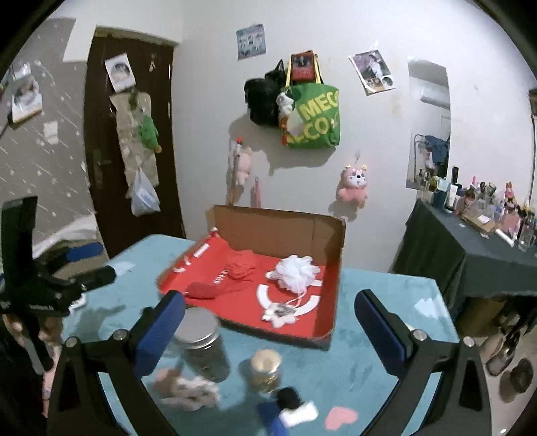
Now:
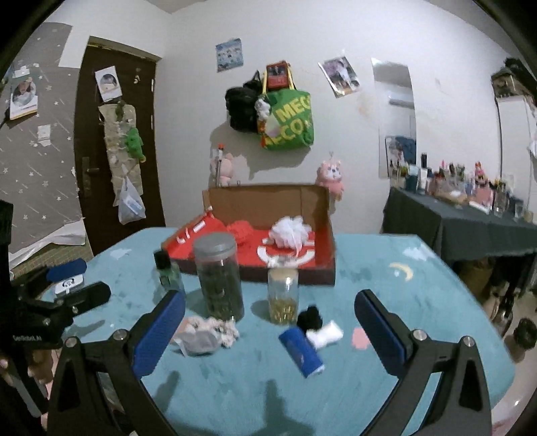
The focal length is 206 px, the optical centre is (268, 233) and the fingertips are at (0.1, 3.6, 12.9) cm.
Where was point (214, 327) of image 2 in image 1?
[198, 388]
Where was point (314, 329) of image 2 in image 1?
[290, 409]
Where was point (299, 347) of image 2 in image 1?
[272, 424]
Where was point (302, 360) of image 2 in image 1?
[271, 435]
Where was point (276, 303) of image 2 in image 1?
[257, 380]
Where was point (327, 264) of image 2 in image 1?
[323, 337]
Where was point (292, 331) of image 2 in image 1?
[269, 405]
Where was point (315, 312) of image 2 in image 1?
[295, 394]
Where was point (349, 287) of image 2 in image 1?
[343, 355]
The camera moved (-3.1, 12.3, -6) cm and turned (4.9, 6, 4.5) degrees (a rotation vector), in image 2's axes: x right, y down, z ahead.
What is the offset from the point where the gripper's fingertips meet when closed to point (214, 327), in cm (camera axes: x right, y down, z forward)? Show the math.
Same point in image 1: (198, 388)
Lens distortion: too large to triangulate
Depth by eye ≈ 25.1 cm
Right of the camera ≈ -7.3 cm
Down from the camera ≈ 12.8 cm
From the fingertips = (right, down, depth) − fingertips = (-7.3, 12.8, 25.1) − (0.1, 3.6, 12.9) = (-7.4, 9.2, 12.2) cm
Would the fingertips close on that exact spot? no
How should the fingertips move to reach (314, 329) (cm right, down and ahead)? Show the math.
Same point in image 1: (290, 409)
Lens distortion: too large to triangulate
Depth by eye ≈ 23.5 cm
Right of the camera ≈ 5.7 cm
Down from the camera ≈ 12.1 cm
From the fingertips = (right, down, depth) − fingertips = (5.7, 12.1, 23.5) − (0.1, 3.6, 12.9) = (5.6, 8.5, 10.6) cm
Would the fingertips close on that exact spot? no
